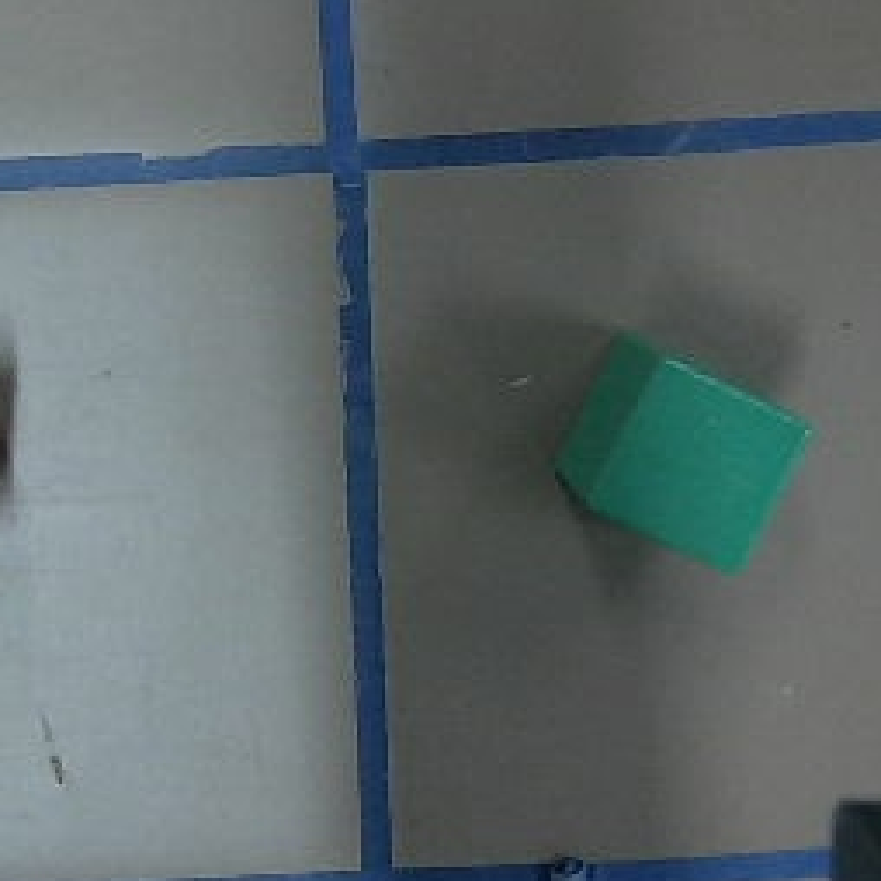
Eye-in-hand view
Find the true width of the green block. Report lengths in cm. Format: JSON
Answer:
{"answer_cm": 6.1}
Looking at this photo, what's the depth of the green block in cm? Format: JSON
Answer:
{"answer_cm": 46.4}
